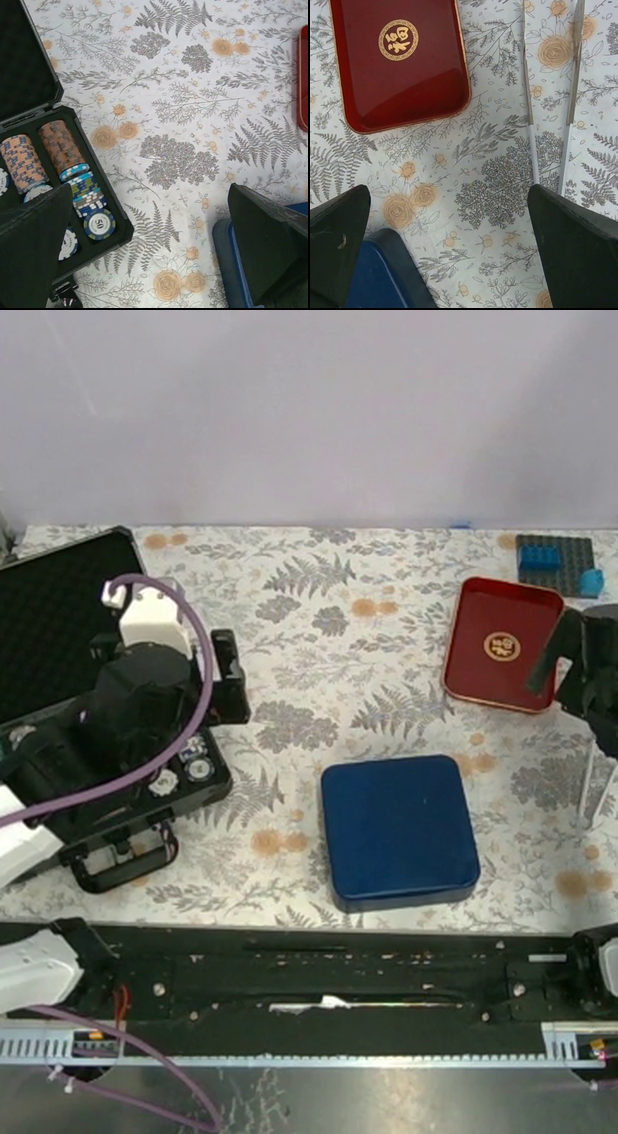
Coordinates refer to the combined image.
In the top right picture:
Q: Approach-axis distance from fingertips to the red tray located at x=400, y=77, please. Report lengths in mm. Digits only.
A: 234
Q: In which direction and by how much should the end effector translate sideways to align with the red tray located at x=400, y=77 in mm? Digits only. Positive means right.
A: -65
